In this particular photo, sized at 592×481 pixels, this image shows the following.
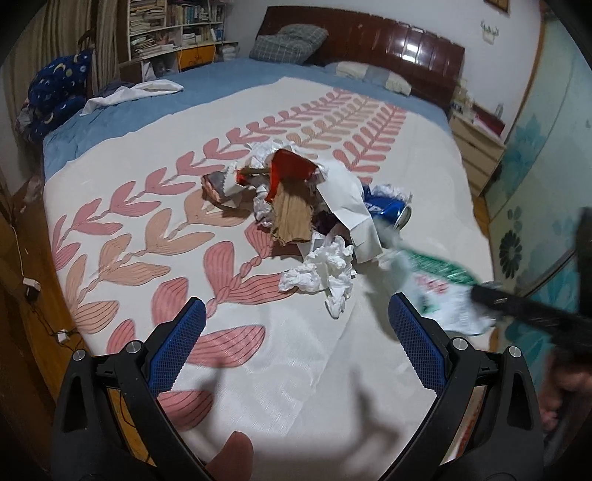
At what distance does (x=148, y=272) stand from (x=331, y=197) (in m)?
0.20

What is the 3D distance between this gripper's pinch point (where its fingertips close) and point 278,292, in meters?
0.07

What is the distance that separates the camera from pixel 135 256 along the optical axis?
20.9 cm

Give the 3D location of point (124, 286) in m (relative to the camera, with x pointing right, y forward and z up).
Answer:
(-0.169, 0.173, -0.048)

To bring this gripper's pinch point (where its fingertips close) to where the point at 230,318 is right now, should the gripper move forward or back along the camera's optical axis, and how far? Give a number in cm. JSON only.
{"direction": "forward", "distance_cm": 4.6}

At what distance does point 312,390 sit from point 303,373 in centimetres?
1.6

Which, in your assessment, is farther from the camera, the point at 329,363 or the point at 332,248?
the point at 332,248

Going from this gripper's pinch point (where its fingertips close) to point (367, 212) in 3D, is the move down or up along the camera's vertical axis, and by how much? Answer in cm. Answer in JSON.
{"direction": "up", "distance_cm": 6.0}

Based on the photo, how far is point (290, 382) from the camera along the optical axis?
0.14 meters

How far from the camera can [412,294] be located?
6.03 inches

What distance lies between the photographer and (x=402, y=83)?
116.1cm

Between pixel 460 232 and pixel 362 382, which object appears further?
pixel 460 232

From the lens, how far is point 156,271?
0.20 m

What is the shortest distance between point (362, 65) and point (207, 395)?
6.311 feet

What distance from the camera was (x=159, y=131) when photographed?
0.48 meters

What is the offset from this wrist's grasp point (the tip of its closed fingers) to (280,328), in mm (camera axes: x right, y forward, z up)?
(-13, 46, -40)

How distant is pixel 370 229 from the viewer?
0.21 meters

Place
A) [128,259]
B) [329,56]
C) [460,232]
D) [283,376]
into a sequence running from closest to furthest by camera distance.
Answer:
[283,376]
[128,259]
[460,232]
[329,56]

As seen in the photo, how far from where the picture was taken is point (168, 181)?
336 millimetres

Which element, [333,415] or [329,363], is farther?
[329,363]

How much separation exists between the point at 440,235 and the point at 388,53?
5.748 ft

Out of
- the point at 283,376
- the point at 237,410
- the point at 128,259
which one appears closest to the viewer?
the point at 237,410

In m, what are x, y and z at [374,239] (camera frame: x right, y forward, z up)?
(0.076, 0.213, -0.001)

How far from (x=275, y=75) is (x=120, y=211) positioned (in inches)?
45.62

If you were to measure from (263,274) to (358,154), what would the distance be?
38.9 cm

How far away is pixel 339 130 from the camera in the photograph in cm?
56.5

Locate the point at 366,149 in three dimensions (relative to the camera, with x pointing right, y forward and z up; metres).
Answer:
(0.173, 0.511, 0.216)
